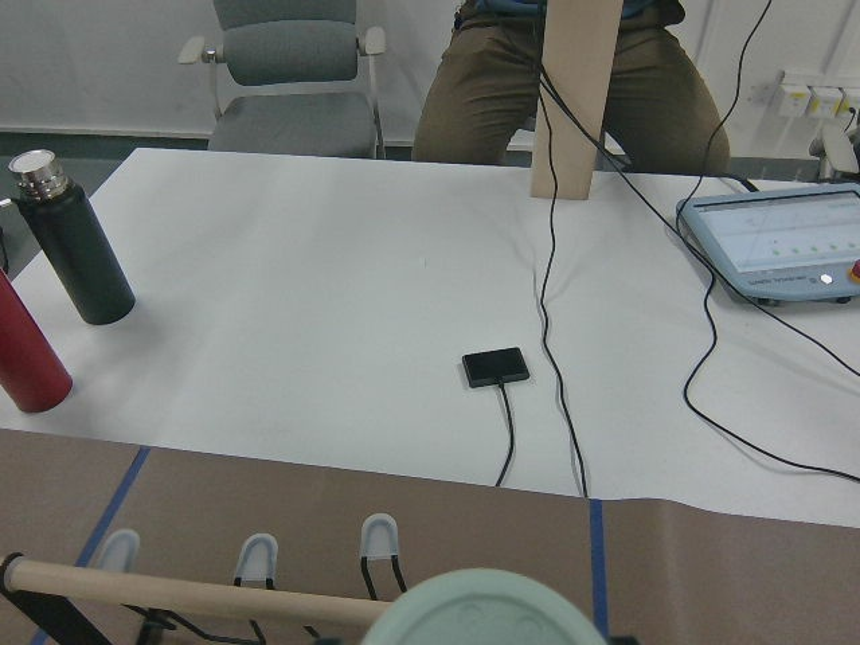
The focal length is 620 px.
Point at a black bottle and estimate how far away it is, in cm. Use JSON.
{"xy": [55, 207], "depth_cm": 70.6}
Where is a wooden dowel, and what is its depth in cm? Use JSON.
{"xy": [204, 598], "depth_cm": 29.6}
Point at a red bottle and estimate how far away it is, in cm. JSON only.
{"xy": [34, 376], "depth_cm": 69.9}
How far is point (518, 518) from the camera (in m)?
0.512
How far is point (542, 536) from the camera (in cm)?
50.0
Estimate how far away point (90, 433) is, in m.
0.706
